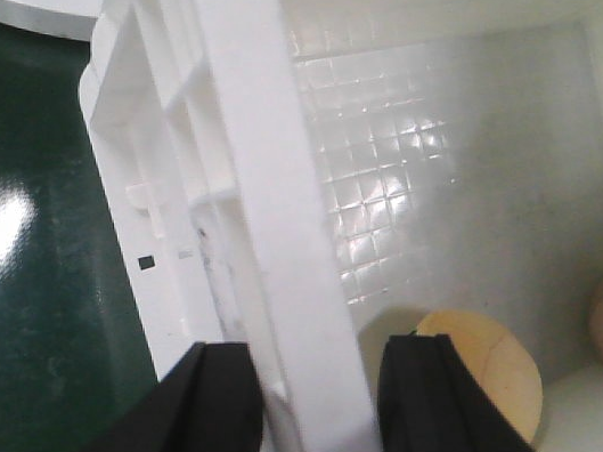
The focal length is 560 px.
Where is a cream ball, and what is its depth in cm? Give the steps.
Position in the image: (499, 368)
Edges: (440, 310), (542, 410)
Apparent size = √((542 - 440)² + (410 - 310)²) = 143 px
Actual size ≈ 8.1 cm
Depth = focal length · actual size / apparent size = 560 · 8.1 / 143 = 31.7 cm
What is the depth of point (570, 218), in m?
0.429
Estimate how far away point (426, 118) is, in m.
0.386
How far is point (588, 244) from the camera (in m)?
0.435
